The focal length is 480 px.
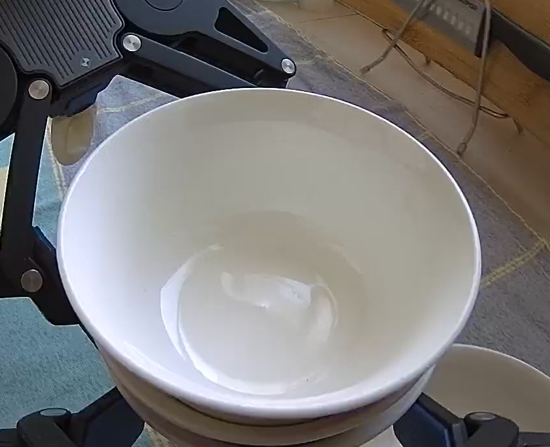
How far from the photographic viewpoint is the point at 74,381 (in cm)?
24.6

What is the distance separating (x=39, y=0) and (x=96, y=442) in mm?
146

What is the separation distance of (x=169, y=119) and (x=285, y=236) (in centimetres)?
5.2

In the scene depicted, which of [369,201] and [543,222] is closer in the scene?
[369,201]

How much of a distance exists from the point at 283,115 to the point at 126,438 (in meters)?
0.105

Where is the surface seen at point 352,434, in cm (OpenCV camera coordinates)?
(1.7, 4.5, 9.6)

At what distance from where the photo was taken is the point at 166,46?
17.1 cm

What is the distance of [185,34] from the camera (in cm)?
17.8

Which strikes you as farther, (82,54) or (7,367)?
(7,367)

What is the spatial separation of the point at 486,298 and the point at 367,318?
208mm

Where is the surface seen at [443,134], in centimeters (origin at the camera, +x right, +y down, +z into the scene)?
(15.8, -8.6, 43.1)

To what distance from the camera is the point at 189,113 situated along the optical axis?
14.3 centimetres

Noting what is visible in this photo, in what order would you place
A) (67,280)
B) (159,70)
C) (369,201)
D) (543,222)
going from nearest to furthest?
(67,280) → (369,201) → (159,70) → (543,222)

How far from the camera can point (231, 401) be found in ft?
0.269

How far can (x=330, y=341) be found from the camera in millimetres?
135

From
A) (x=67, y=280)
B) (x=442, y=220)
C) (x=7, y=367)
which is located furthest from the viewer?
(x=7, y=367)

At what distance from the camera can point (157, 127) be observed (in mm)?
139

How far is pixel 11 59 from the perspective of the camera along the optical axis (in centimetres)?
14.1

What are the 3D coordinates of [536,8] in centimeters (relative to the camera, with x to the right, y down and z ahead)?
(22.3, -19.1, 34.3)

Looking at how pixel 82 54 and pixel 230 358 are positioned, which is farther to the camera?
pixel 82 54

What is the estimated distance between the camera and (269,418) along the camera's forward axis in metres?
0.084

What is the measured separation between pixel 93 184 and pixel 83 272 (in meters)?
0.027

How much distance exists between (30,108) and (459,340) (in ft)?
0.866
